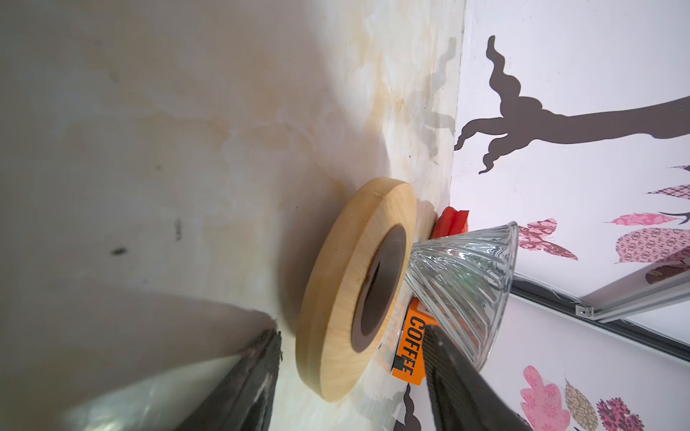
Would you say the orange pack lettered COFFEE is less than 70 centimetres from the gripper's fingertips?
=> yes
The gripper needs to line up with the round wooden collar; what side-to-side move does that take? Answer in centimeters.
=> 0.4 centimetres right
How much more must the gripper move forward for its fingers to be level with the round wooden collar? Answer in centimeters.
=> 0.7 centimetres
